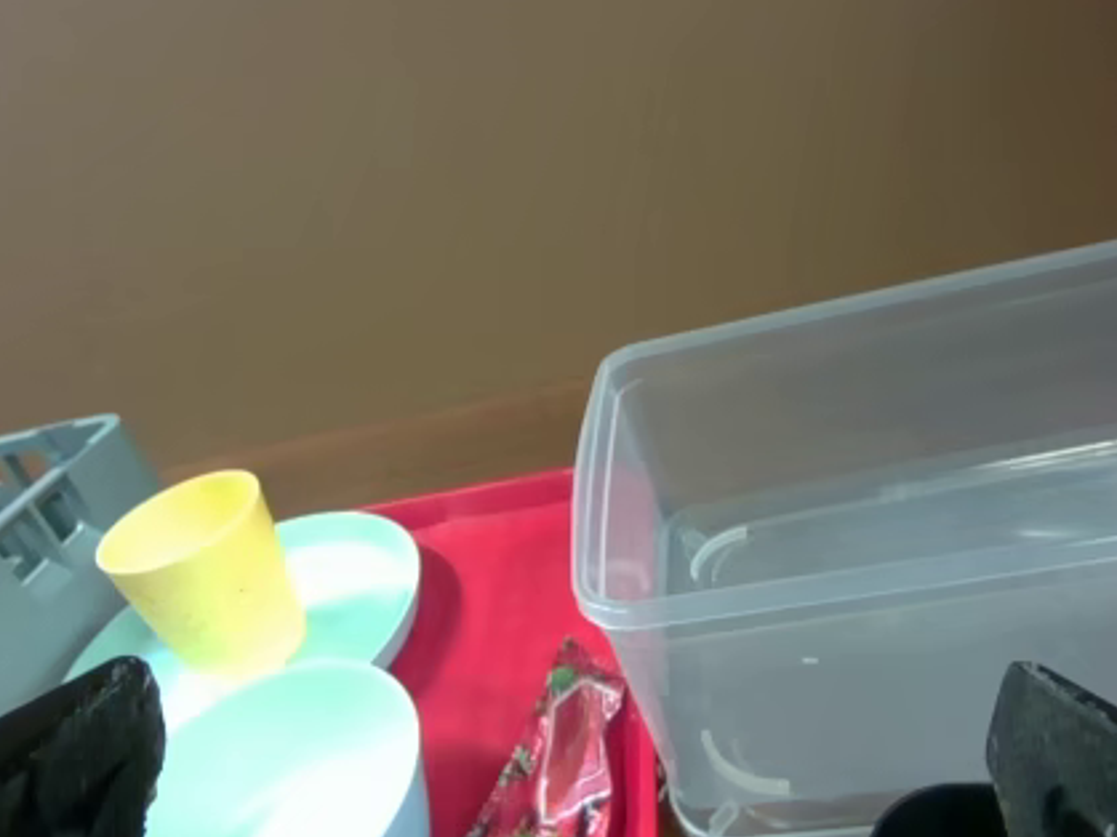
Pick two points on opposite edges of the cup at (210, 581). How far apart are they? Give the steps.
Actual size ~ 6.4 cm
Endpoints: (137, 607), (281, 558)
Apparent size = sqrt((281 - 137)**2 + (607 - 558)**2) = 152 px
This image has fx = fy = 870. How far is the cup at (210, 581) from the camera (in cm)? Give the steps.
Distance = focal length * actual size / apparent size = 870 * 6.4 / 152 = 36.6 cm
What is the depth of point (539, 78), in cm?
55.3
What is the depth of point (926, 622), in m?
0.235
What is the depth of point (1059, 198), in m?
0.558
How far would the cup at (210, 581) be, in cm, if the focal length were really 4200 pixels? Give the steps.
Distance = focal length * actual size / apparent size = 4200 * 6.4 / 152 = 176.8 cm
